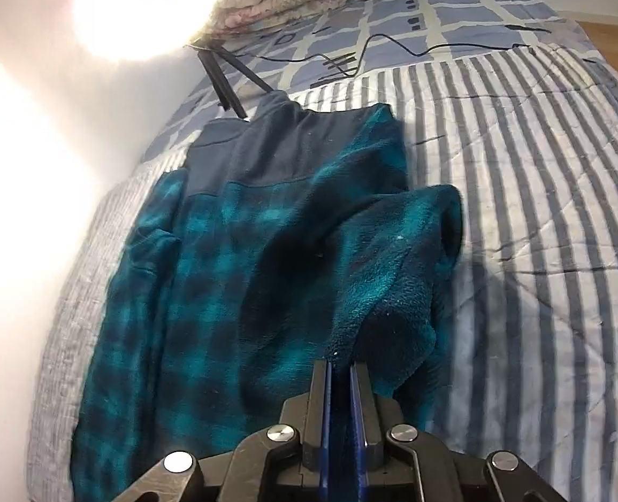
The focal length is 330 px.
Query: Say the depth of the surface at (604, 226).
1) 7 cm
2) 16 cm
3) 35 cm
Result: 2)
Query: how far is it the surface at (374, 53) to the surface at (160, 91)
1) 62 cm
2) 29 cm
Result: 1)
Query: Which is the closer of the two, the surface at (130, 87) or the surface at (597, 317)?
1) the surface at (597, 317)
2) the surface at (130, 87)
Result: 1)
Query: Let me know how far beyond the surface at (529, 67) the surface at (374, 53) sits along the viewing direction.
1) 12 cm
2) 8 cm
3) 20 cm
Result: 3)
